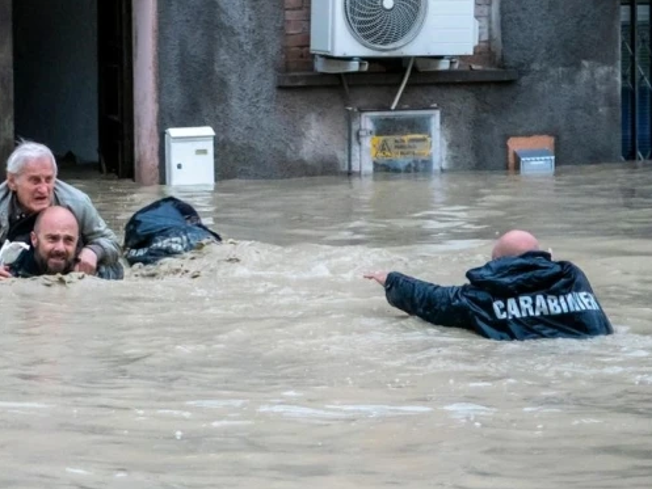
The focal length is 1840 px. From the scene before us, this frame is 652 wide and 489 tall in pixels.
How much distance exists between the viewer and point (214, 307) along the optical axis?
9019mm

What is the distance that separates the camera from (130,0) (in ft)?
51.0

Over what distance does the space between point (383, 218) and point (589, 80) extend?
13.9ft

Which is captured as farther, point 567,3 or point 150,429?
point 567,3

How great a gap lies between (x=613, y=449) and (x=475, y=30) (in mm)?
10346

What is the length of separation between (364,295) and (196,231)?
1678 mm

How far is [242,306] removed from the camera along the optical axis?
905 centimetres

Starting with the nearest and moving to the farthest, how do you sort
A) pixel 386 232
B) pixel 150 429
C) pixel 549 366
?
pixel 150 429, pixel 549 366, pixel 386 232

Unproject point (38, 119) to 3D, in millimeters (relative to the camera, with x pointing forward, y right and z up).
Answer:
(18138, -2833, 1229)

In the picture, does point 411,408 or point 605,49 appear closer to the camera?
point 411,408

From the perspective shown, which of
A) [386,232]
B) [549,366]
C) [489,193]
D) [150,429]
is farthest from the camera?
[489,193]

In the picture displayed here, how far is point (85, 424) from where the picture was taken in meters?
6.16

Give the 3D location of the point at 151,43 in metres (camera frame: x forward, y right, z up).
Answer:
(15.04, -1.43, 1.64)

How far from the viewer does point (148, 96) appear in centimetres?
1515

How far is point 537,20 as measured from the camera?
631 inches

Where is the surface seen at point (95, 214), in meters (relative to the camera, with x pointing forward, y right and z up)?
(10.00, -1.26, 0.16)

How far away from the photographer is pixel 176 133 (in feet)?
48.8

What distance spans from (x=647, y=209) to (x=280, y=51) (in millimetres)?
3807

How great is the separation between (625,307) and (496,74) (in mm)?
7125

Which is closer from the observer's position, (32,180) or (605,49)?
(32,180)

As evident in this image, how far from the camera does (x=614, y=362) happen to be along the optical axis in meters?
7.37

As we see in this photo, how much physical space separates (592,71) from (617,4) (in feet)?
2.06

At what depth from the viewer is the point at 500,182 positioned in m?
14.9
